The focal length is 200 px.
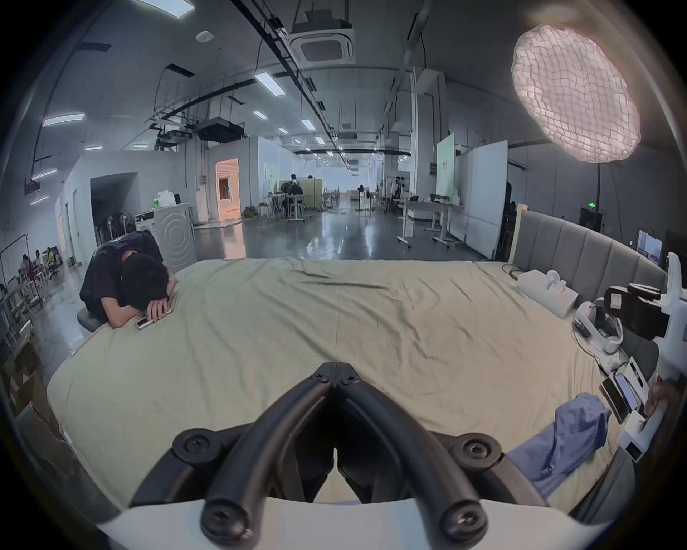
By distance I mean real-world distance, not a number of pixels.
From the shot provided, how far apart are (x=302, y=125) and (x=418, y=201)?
20.270 ft

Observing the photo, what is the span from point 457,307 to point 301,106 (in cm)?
778.5

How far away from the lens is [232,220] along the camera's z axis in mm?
6072

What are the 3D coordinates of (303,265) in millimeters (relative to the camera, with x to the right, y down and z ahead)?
(-187, -48, 938)

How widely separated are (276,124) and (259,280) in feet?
26.511

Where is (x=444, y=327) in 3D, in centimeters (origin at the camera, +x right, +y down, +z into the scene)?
(27.9, 14.3, 51.0)

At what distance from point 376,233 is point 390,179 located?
11.825 ft

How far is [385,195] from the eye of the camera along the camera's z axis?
656.0 centimetres

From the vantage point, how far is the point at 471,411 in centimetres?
26.9

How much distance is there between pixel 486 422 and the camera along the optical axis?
0.791 feet

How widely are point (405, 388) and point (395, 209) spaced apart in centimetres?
694.2

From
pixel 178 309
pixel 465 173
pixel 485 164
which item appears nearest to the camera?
pixel 178 309

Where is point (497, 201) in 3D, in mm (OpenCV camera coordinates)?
(2198, -1068, 2230)

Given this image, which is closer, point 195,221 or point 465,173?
point 465,173

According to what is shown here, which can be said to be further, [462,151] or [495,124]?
[495,124]

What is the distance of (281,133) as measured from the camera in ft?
21.037

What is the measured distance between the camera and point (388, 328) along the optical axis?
20.17 inches

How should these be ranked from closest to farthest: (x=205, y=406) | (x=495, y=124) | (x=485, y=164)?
(x=205, y=406) < (x=485, y=164) < (x=495, y=124)

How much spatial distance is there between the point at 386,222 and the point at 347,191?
225.8 centimetres

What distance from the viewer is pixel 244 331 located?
19.09 inches

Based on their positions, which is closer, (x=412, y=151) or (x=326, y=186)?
(x=412, y=151)

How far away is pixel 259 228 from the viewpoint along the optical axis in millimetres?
4754

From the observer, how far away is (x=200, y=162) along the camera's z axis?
5394 millimetres
